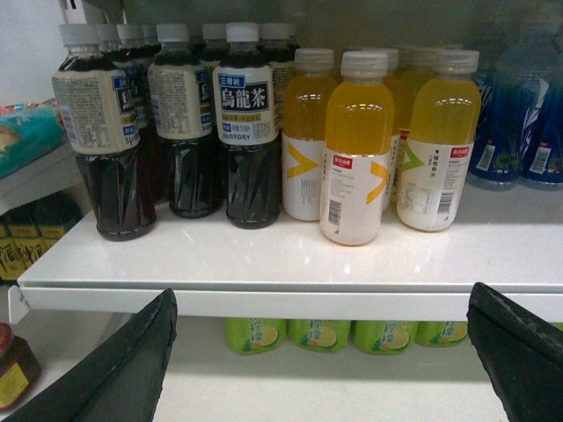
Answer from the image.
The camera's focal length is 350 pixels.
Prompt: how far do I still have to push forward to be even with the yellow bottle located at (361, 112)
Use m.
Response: 0.244m

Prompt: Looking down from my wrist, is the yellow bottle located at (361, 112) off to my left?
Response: no

